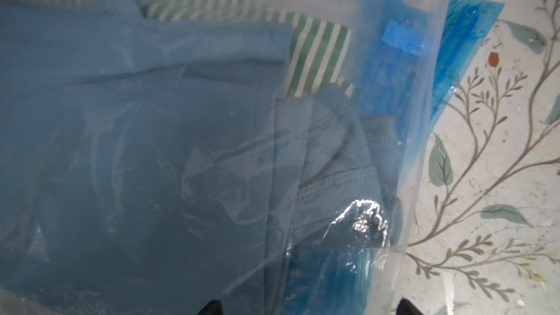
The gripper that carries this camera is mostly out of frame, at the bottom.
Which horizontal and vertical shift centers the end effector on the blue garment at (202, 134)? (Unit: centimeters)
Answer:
Left by 6.0 centimeters; up by 5.9 centimeters.
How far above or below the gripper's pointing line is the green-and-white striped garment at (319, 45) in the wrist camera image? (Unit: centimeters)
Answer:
Up by 10.1 centimeters.
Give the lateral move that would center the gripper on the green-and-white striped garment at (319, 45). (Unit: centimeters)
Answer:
Right by 0.7 centimeters.
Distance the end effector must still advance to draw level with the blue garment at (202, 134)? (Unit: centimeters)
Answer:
6.1 centimeters.
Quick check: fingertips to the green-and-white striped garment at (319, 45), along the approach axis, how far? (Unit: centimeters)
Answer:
9.1 centimeters.
